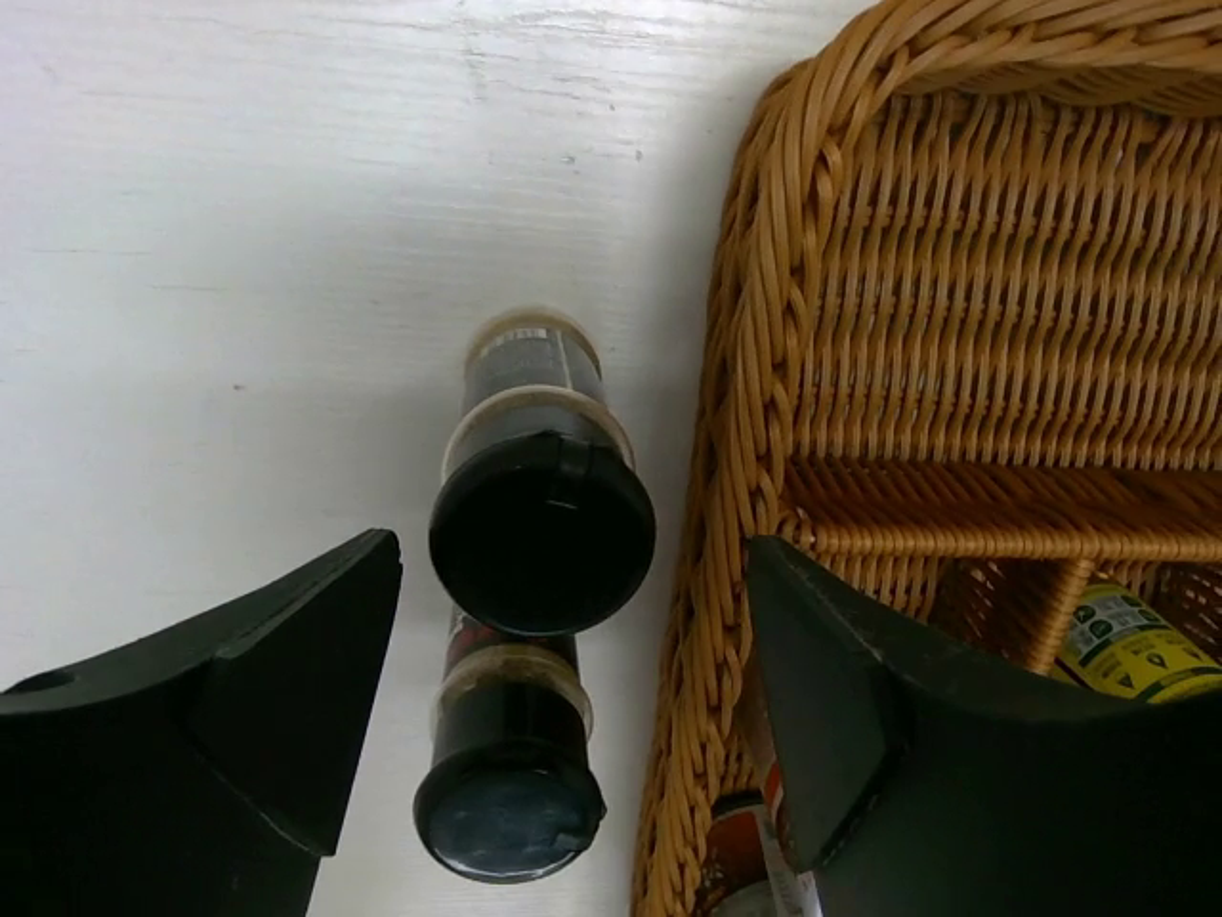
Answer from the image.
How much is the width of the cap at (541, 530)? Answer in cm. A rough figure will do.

4 centimeters

